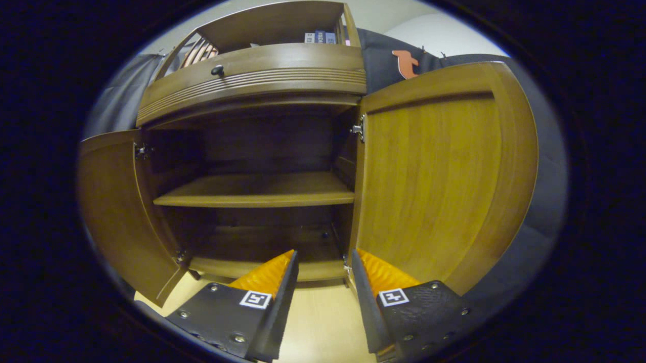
Query: Need depth of pixel (246,194) from the camera.
Result: 32.7 cm
Query: how far away is pixel (258,255) from the camera in this shot
Result: 46.9 cm
Query: Which is closer: pixel (424,132), pixel (365,256)?
Result: Pixel (365,256)
Query: Is the gap between the camera and pixel (295,147) smaller than 100 cm? Reply YES or NO.
Result: YES
